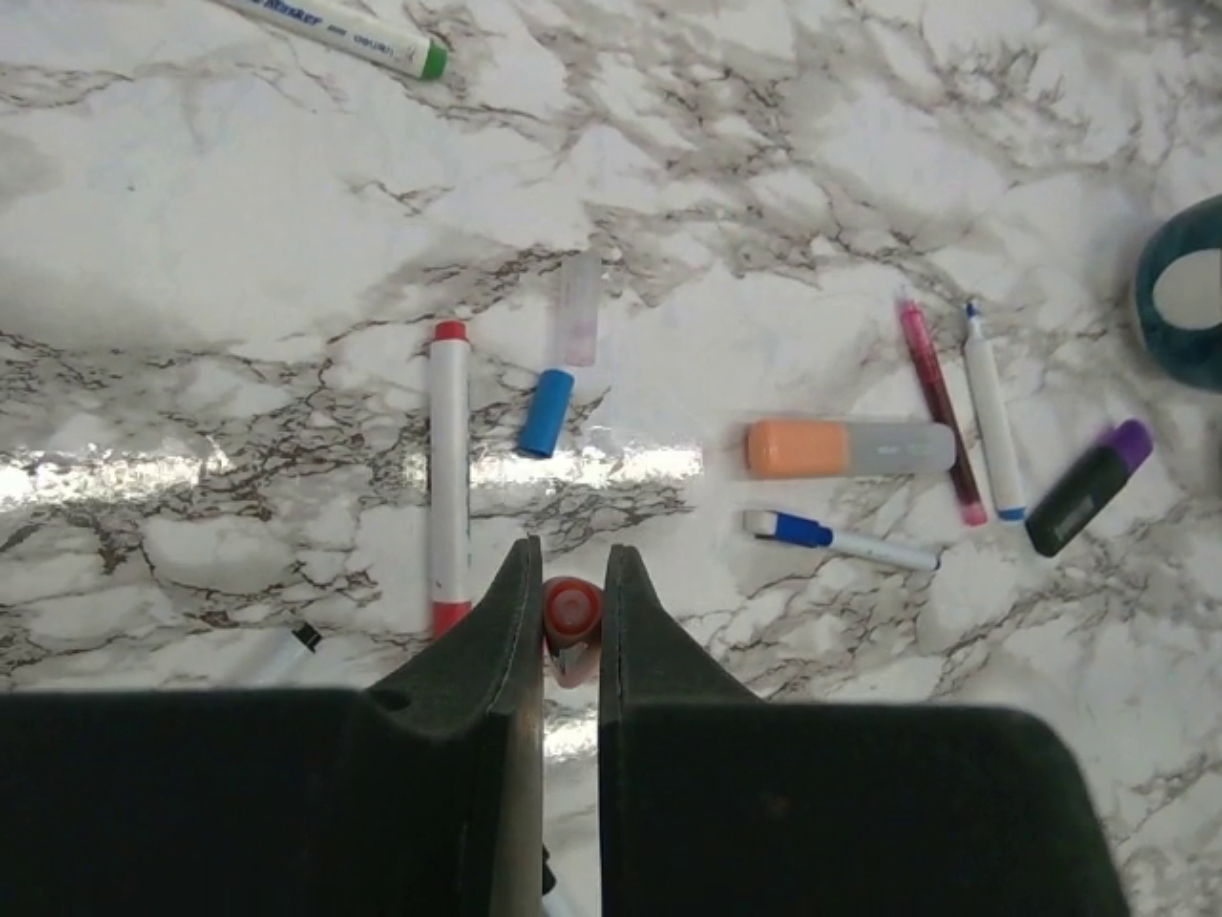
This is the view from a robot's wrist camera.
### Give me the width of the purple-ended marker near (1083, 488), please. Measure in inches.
approx. 1.1 inches

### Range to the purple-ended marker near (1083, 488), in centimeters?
approx. 39.8 centimeters

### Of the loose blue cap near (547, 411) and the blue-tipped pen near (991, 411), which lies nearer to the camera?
the loose blue cap

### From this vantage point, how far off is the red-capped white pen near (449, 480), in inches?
approx. 9.8 inches

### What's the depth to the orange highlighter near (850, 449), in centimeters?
approx. 31.6 centimeters

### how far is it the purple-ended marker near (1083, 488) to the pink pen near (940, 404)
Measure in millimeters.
approx. 111 millimeters

